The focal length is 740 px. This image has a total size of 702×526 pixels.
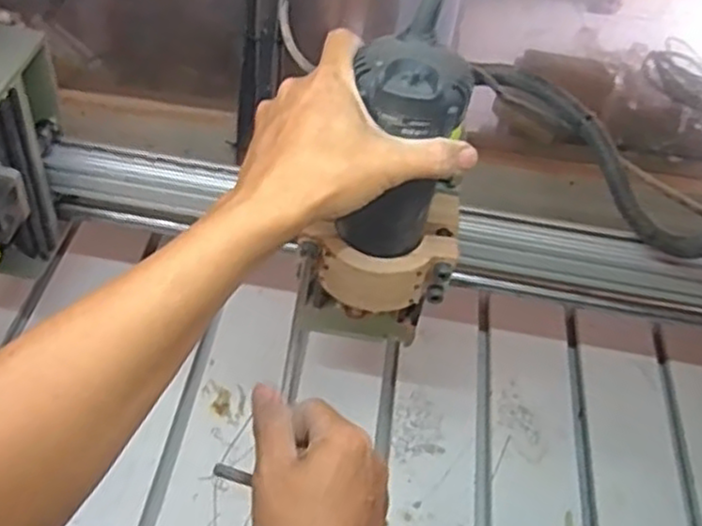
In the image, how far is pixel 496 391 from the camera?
820 millimetres

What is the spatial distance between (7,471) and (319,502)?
0.158 metres

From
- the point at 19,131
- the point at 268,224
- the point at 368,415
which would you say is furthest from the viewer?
the point at 368,415

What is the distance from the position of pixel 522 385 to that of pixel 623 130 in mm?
444

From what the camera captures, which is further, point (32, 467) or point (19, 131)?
point (19, 131)

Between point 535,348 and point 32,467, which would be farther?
point 535,348

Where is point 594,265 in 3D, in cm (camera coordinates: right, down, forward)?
(22.9, 0.1, 70.7)

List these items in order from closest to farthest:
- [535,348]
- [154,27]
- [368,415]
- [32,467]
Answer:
1. [32,467]
2. [368,415]
3. [535,348]
4. [154,27]

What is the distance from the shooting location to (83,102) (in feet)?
3.286

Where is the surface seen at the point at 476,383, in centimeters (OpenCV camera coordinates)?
(13.7, 13.1, 82.3)

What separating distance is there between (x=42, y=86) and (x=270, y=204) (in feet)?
1.259

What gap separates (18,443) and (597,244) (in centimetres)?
54.8

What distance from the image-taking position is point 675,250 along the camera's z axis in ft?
2.049

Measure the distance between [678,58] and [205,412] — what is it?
89.4 centimetres

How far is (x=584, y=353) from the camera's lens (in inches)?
34.10

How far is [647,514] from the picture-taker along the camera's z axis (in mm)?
747

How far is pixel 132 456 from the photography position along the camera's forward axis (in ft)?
2.373

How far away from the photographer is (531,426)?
79.6cm

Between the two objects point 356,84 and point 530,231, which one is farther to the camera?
point 530,231

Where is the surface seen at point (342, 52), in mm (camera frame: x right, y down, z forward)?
(-5, -130, 446)

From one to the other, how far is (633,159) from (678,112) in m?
0.092

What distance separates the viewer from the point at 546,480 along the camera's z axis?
2.486 feet

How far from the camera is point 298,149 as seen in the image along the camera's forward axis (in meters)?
0.403
